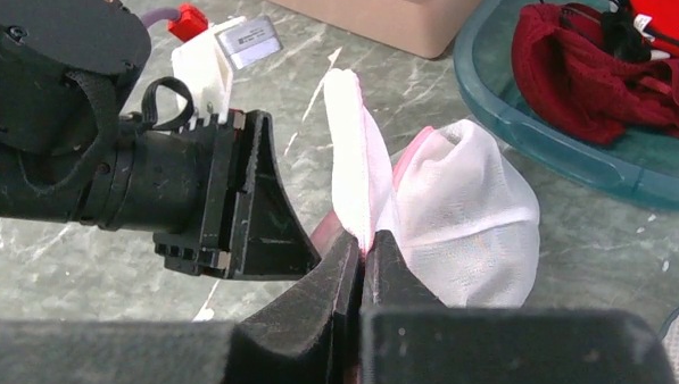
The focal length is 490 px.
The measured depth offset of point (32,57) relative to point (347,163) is 4.5 cm.
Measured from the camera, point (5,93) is 19.3 cm away.
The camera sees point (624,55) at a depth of 37.5 cm.
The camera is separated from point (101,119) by 20.5 cm.
